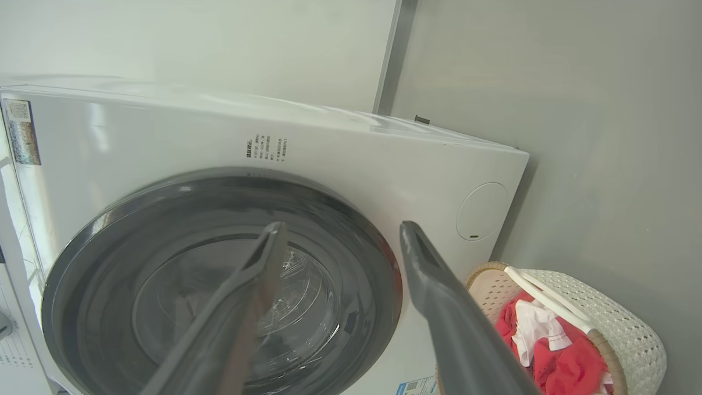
Estimate how far from the lens the spot at (201, 262) is. Measure in centimeters. Round it.
37 cm

Estimate the true distance between the spot at (369, 55) and the spot at (591, 159). Measure in centimeters. Round it.
70 cm

Given the spot at (64, 218) and the spot at (517, 46), return the one closer to the camera.
the spot at (64, 218)

whats closer to the camera the spot at (369, 55) or the spot at (312, 242)
the spot at (312, 242)

